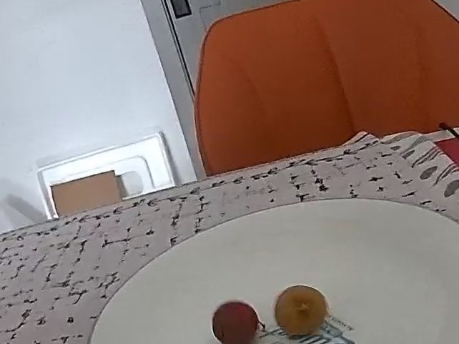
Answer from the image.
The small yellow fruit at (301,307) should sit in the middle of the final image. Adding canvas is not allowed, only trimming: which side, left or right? left
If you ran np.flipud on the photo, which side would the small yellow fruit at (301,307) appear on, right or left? right
